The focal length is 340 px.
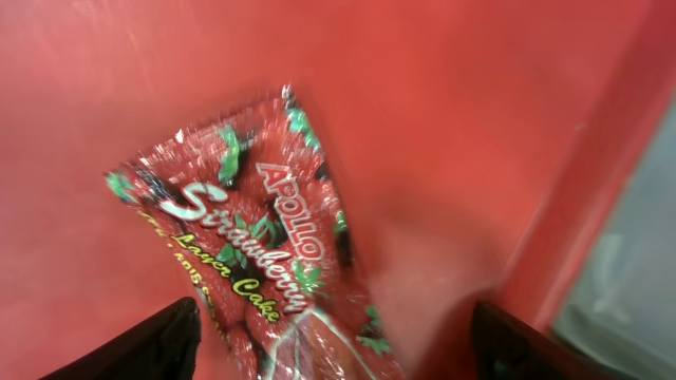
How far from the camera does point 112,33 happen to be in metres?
0.093

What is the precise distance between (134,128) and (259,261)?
5.3cm

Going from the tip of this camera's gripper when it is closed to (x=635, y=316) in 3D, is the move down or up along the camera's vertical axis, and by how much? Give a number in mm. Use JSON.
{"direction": "down", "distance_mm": 21}

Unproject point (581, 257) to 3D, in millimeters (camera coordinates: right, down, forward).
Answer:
(90, 25, 123)

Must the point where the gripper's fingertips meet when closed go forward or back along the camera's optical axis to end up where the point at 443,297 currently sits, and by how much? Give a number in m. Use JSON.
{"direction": "forward", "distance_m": 0.031}

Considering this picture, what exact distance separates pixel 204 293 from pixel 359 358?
0.057 m

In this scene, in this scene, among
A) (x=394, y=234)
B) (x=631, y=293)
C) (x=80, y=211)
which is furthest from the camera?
(x=631, y=293)

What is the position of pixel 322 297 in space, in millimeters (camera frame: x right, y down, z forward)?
(-4, 35, 112)

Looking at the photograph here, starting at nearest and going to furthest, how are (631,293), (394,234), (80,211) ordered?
1. (80,211)
2. (394,234)
3. (631,293)

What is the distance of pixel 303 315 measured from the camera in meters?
0.110

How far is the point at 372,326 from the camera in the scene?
4.67 inches

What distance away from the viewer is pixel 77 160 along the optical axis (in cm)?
9.4

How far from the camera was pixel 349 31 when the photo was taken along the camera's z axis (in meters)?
0.108

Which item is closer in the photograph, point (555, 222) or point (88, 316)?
point (88, 316)

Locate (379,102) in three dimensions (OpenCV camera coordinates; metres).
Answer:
(0.015, -0.028, 0.113)

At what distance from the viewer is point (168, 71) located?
9.7 cm

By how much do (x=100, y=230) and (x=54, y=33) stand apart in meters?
0.054

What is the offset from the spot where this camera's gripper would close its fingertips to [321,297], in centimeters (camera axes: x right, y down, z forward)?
(-0.4, 0.0, 1.7)

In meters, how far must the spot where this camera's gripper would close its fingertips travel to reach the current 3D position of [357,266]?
0.024

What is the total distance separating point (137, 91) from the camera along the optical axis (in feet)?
0.314

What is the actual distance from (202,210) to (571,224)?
0.130m

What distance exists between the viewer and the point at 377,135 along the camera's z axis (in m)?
0.114

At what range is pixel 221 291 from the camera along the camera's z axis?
10.4 centimetres

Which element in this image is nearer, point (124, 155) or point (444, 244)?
point (124, 155)

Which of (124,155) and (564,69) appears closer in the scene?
(124,155)

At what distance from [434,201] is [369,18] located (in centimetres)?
6.5

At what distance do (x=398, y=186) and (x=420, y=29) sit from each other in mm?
53
